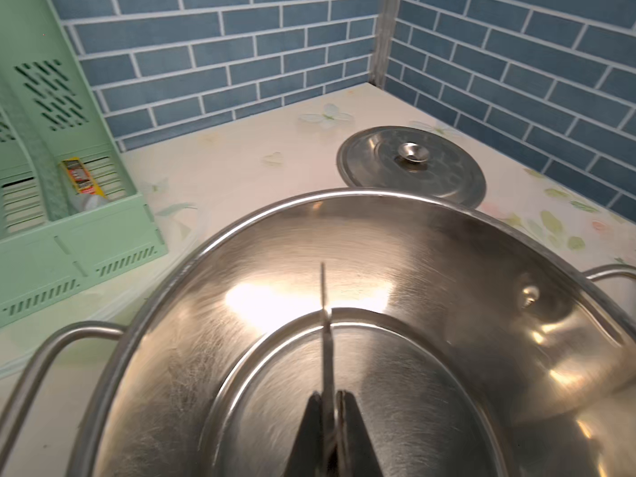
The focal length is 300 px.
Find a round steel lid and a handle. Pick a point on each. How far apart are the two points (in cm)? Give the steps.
Round steel lid: pixel (399, 158), depth ~ 52.6 cm
Handle: pixel (37, 363), depth ~ 12.4 cm
Difference across the image ~ 29.0 cm
Depth difference = 52.6 - 12.4 = 40.2 cm
Distance = sqrt(difference across the image**2 + depth difference**2) = sqrt(29.0**2 + 40.2**2) = 49.6 cm
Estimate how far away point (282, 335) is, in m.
0.217
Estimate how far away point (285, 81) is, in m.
0.656
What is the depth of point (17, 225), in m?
0.384
